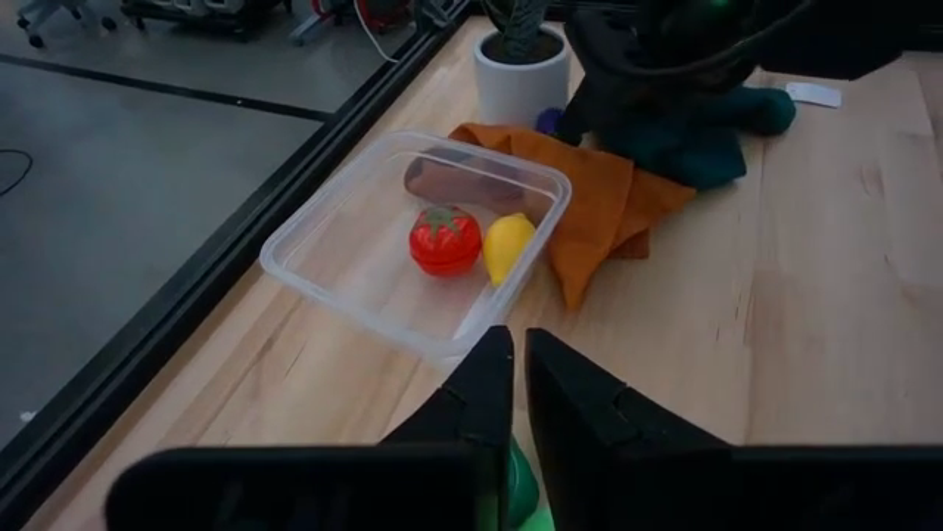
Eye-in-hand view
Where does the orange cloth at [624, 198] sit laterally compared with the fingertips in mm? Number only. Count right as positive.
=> +99
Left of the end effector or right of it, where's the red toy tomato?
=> left
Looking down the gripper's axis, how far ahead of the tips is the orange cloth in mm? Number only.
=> 253
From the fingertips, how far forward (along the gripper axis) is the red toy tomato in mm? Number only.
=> 233
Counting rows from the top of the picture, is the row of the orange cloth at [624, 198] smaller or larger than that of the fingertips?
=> smaller
